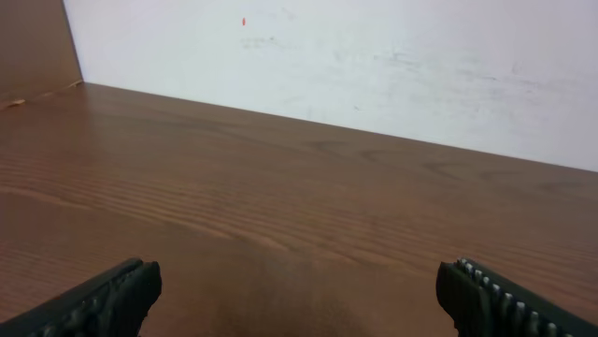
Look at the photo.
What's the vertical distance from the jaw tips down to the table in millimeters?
165 millimeters
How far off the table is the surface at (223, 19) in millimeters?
161 millimeters
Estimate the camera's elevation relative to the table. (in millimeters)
243 millimeters
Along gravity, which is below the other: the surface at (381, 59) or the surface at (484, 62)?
The surface at (381, 59)
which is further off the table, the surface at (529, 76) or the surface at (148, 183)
The surface at (529, 76)
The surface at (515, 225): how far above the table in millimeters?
0 millimeters
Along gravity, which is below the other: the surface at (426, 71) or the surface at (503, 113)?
The surface at (503, 113)
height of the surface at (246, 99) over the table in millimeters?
21 millimeters
